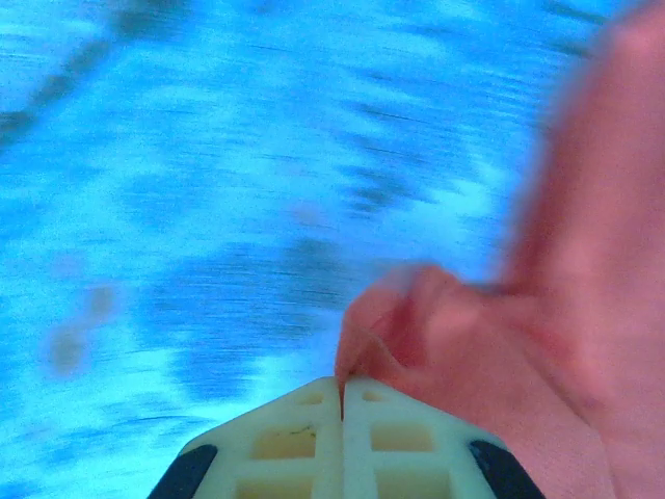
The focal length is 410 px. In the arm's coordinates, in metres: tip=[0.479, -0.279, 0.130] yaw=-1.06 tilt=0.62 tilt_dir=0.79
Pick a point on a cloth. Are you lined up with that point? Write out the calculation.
Cloth: pixel (551, 359)
Where the gripper would land, going straight down: (387, 349)
Offset right in the image ≈ 0.076 m
Offset up in the image ≈ -0.005 m
Image right, in the arm's axes = (cos(yaw), sin(yaw)) = (cos(-1.06), sin(-1.06)) = (0.489, -0.872)
Image up, in the arm's axes = (-sin(yaw), cos(yaw)) = (0.872, 0.489)
Move = offset right × image right + offset up × image up = 0.076 × (0.489, -0.872) + (-0.005) × (0.872, 0.489) = (0.033, -0.069) m
Goal = tip + move = (0.479, -0.279) + (0.033, -0.069) = (0.512, -0.348) m
Distance to move = √(0.033² + (-0.069)²) = 0.076 m
Lined up (within 0.02 m)? 0.076 ≥ 0.02, so no
